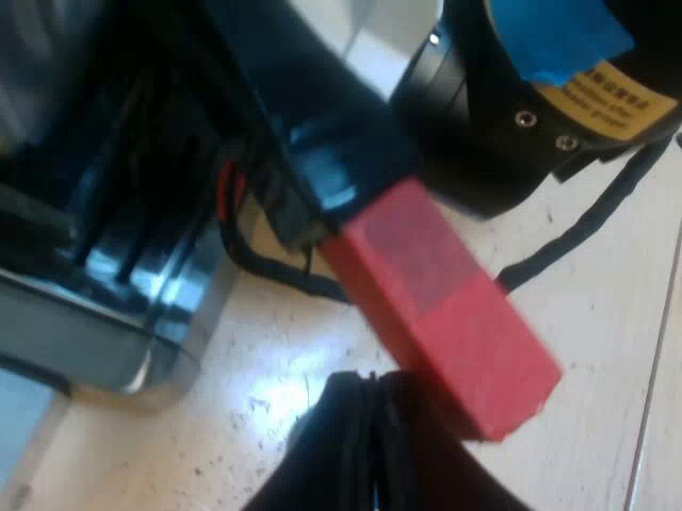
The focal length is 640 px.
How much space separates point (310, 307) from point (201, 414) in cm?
6.9

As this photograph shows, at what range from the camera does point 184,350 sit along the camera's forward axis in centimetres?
24.8

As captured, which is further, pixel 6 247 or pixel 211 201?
pixel 211 201

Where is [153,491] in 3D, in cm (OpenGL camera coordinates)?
(-8.0, -9.0, -26.7)

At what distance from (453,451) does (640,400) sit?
29.8 centimetres

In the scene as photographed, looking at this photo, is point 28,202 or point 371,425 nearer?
point 371,425

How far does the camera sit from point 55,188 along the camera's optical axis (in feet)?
0.737

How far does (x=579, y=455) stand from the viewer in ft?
1.074

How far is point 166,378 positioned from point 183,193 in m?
0.070

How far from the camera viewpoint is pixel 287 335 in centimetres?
30.1

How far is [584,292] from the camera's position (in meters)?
0.354

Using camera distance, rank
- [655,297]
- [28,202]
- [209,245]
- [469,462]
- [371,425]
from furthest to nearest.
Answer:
[655,297] → [209,245] → [28,202] → [371,425] → [469,462]

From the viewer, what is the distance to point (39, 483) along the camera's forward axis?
25.6cm

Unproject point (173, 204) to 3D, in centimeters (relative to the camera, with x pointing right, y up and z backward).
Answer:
(-6.7, 2.5, -24.5)

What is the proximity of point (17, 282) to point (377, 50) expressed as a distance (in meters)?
0.223

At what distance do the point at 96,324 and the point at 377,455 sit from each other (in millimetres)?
151

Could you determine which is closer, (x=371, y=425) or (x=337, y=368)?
(x=371, y=425)

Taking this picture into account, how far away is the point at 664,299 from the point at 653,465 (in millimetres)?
92

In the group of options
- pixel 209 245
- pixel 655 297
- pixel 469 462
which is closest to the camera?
pixel 469 462

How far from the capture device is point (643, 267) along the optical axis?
0.369m

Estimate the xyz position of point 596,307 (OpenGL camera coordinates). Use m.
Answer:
(0.134, -0.019, -0.354)

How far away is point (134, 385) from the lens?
0.746 ft

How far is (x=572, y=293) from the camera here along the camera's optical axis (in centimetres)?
35.2
